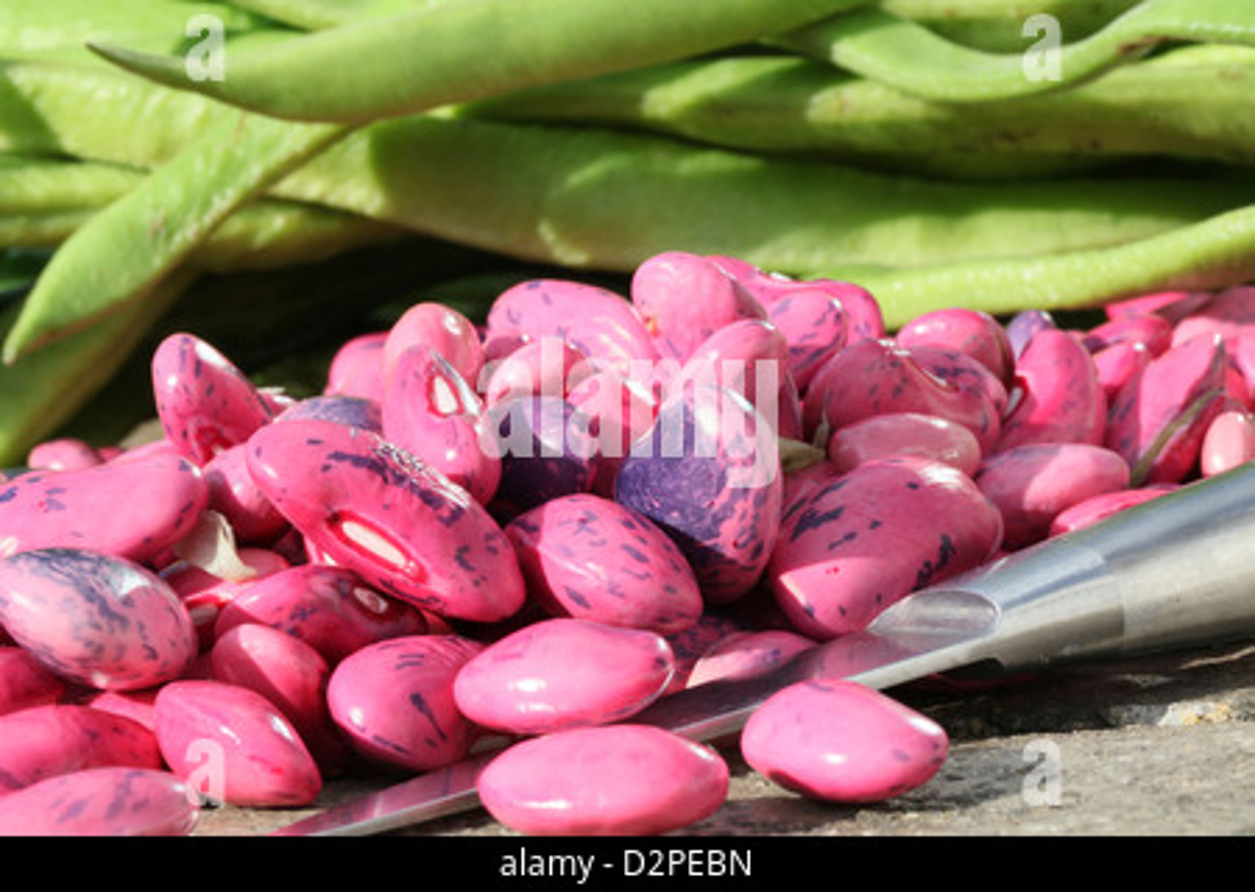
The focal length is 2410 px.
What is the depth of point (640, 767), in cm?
15.8
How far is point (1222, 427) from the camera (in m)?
0.22
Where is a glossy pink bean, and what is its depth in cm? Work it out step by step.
Location: (389, 519)
Opposite edges: (255, 436), (522, 600)
Apparent size = √((522 − 255)² + (600 − 436)²) = 313 px
Actual size ≈ 2.3 cm
Depth = focal length × actual size ÷ apparent size = 2410 × 2.3 ÷ 313 = 17.7 cm
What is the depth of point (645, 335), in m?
0.21
